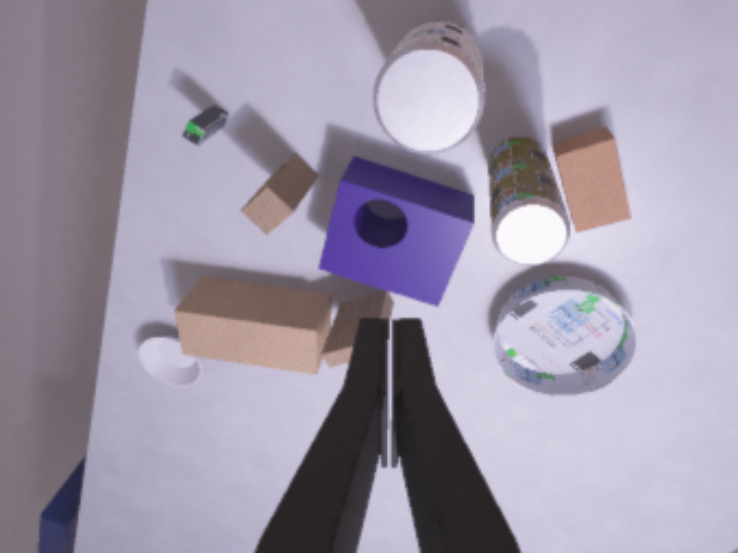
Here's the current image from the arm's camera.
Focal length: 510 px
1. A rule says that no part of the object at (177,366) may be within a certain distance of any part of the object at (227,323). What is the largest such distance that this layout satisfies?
0.036 metres
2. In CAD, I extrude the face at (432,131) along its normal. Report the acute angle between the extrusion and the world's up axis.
0 degrees
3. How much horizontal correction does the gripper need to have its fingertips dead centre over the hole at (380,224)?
0.120 metres
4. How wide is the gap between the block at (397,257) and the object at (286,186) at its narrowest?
0.028 metres
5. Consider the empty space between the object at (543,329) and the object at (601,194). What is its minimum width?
0.060 metres
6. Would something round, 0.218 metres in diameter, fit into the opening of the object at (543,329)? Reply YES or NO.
NO
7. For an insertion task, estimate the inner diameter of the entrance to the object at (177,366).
0.075 metres
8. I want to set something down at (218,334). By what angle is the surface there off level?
0 degrees
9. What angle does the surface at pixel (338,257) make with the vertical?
90 degrees
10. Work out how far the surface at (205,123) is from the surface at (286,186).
0.088 metres
